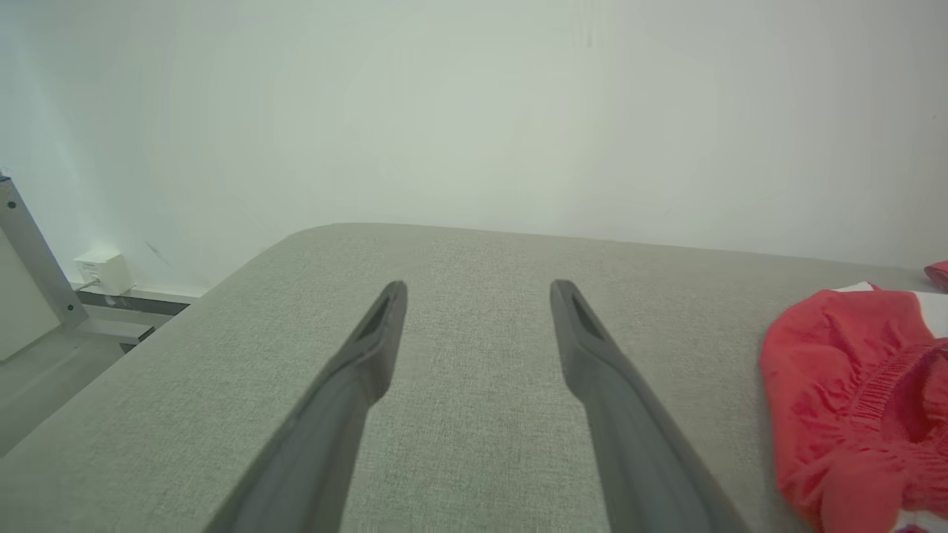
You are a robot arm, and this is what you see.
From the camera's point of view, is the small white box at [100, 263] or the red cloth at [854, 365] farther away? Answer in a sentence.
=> Between the red cloth at [854, 365] and the small white box at [100, 263], the more distant from the lens is the small white box.
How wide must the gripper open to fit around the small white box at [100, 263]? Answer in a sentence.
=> The small white box at [100, 263] is roughly 101 mm across.
